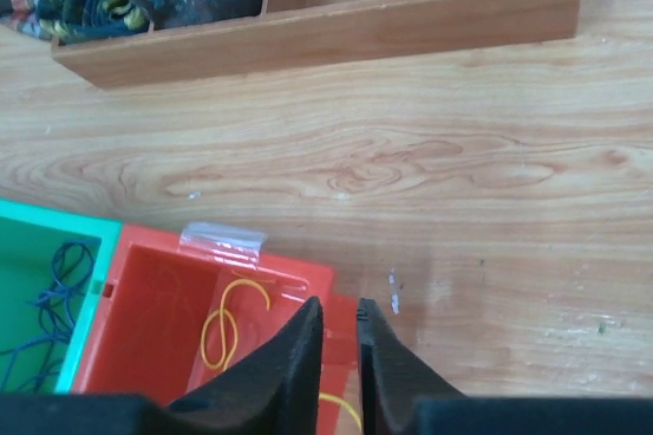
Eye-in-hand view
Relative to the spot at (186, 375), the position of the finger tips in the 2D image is higher.
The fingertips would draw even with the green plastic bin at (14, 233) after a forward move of 12.6 cm.
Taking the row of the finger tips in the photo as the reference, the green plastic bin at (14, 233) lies above it.
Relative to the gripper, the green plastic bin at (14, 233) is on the left.
